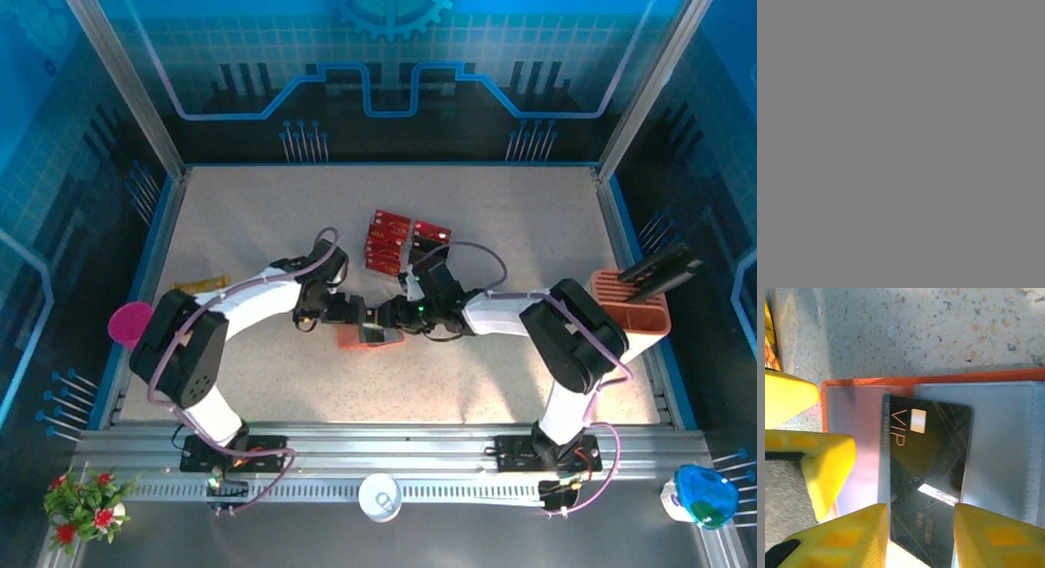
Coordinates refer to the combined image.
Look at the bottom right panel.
**Question:** how to center the jaws on the grey pockets seen at (x=1001, y=452)? left or right, up or down, how much
**Answer:** The gripper is lined up with the grey pockets seen at (x=1001, y=452) once it moves 31 millimetres to the right and 26 millimetres up.

**Question:** To get the tool pointing straight at the dark VIP card seen at (x=925, y=469), which way do I go and by how much?
**Answer:** The horizontal and vertical correction to target the dark VIP card seen at (x=925, y=469) is 3 millimetres to the right and 5 millimetres up.

**Question:** Approach-axis distance from fingertips to the grey pockets seen at (x=1001, y=452), please.
**Answer:** The axial distance from the jaws to the grey pockets seen at (x=1001, y=452) is 7 millimetres.

